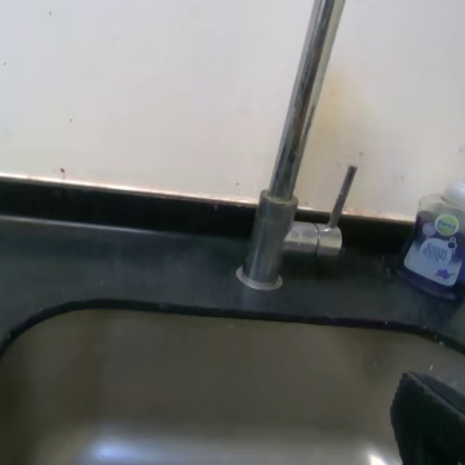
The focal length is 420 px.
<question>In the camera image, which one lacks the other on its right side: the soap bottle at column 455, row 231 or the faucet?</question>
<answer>the soap bottle</answer>
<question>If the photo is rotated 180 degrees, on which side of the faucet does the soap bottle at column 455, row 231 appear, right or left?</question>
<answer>left</answer>
